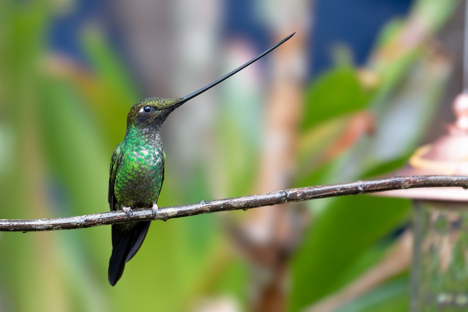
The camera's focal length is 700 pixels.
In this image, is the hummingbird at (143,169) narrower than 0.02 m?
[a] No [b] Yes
[a] No

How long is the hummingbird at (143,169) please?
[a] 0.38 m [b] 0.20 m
[b] 0.20 m

